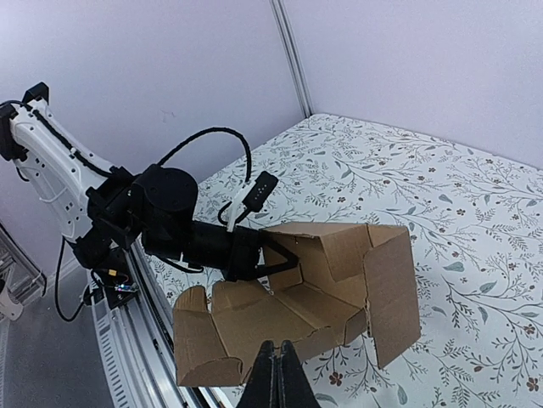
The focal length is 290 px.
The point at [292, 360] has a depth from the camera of 7 cm.
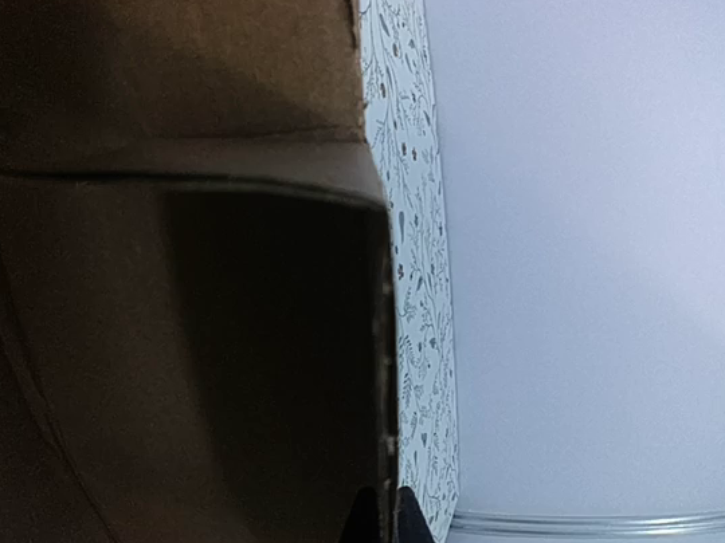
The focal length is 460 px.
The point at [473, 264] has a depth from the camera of 65 cm.
